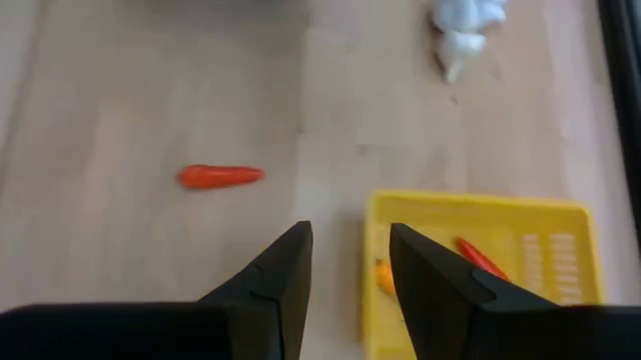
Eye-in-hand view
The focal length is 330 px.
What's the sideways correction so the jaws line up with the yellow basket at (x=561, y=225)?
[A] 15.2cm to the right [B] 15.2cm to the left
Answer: A
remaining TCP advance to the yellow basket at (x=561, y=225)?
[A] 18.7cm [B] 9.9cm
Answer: B
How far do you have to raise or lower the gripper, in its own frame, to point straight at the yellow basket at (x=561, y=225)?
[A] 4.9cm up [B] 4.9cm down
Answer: B
